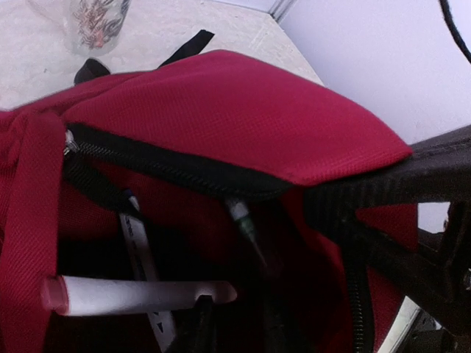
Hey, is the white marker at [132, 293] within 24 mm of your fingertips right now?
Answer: nope
